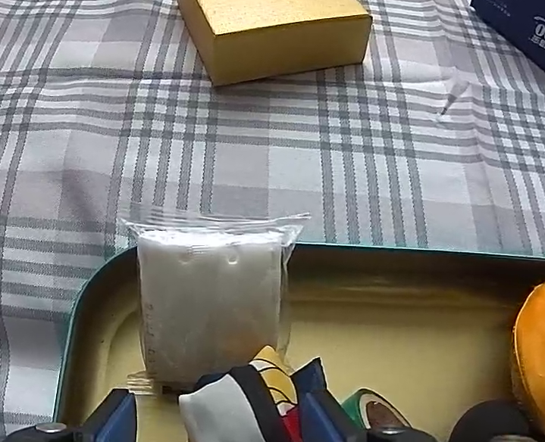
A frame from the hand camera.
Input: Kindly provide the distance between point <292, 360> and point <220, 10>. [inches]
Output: Approximately 6.9 inches.
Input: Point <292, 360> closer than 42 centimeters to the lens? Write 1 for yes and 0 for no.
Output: 1
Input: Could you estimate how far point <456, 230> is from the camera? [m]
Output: Approximately 0.258 meters.
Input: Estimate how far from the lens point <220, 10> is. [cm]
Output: Approximately 27.6 centimeters.
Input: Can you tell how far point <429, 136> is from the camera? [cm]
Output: Approximately 28.5 centimeters.
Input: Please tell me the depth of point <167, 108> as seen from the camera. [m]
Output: Approximately 0.283 meters.
